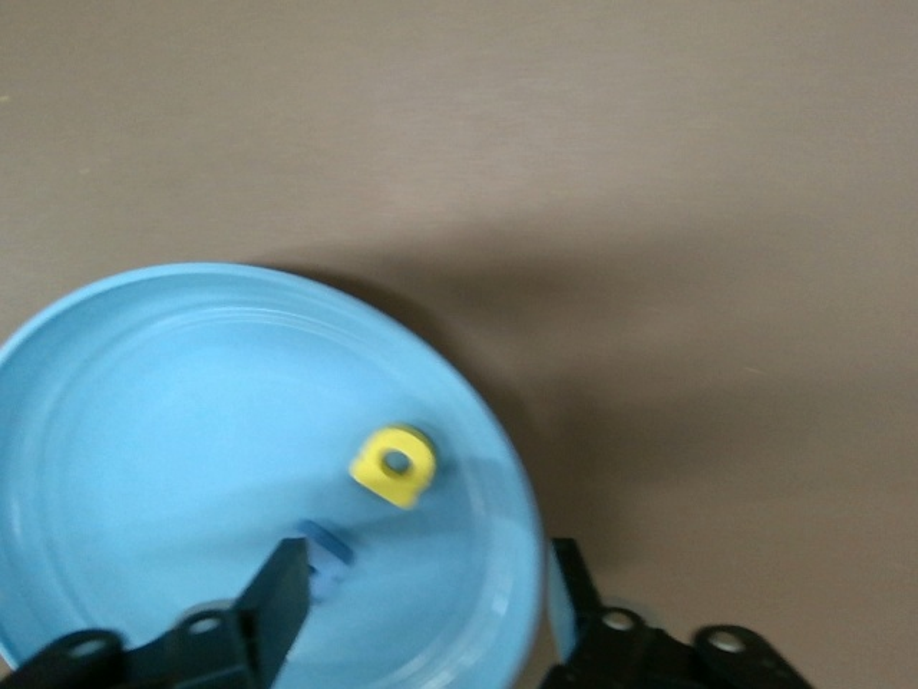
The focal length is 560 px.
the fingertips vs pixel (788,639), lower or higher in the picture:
higher
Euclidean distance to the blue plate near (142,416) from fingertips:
4in
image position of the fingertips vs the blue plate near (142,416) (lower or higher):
lower
